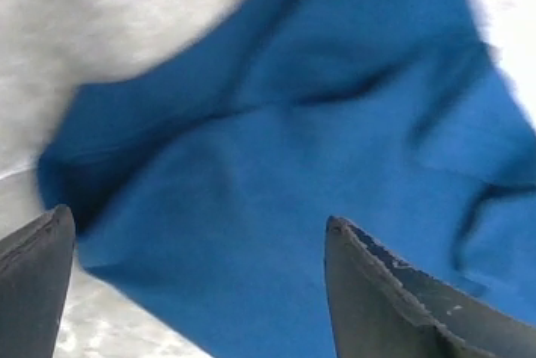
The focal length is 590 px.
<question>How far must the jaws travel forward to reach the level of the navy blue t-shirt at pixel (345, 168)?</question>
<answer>Approx. 8.6 centimeters.</answer>
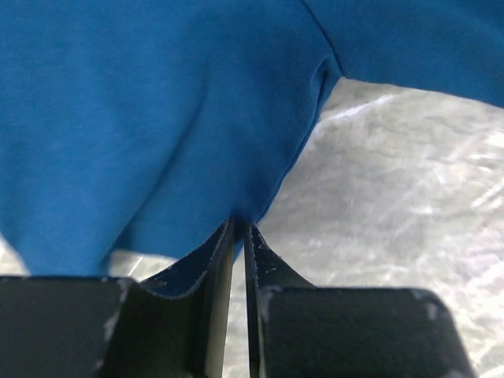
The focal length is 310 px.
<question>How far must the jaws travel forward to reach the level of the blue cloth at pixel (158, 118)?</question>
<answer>Approx. 2.7 centimeters.</answer>
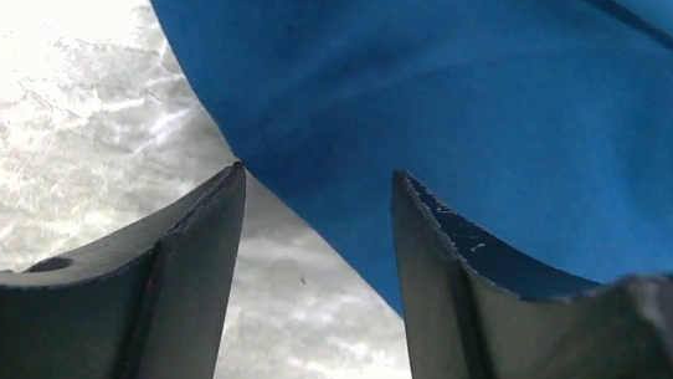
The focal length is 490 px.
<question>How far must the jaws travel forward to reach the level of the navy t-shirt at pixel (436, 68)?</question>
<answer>Approx. 2.5 centimeters.</answer>
